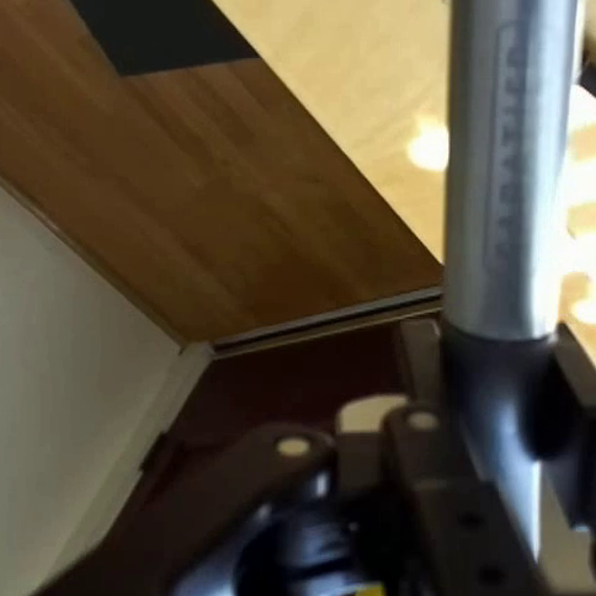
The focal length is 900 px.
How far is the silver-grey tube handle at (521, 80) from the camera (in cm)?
13.7
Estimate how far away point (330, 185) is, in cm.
152.8
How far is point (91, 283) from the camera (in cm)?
203.6
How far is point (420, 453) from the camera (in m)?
0.119
